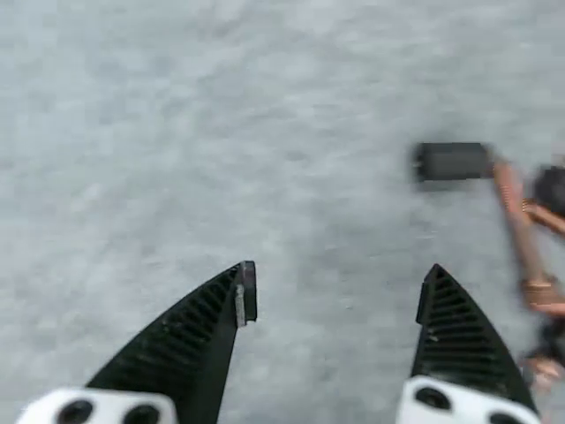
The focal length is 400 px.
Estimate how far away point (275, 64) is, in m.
0.18
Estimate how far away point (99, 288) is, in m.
0.18
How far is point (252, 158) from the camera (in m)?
0.18
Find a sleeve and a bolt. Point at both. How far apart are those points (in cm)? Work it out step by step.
Sleeve: pixel (452, 161), depth ~ 18.7 cm
Bolt: pixel (521, 239), depth ~ 20.8 cm
Offset across the image ~ 5.9 cm
Depth offset = 20.8 - 18.7 = 2.1 cm
Straight-line distance = sqrt(offset across the image**2 + depth offset**2) = sqrt(5.9**2 + 2.1**2) = 6.3 cm
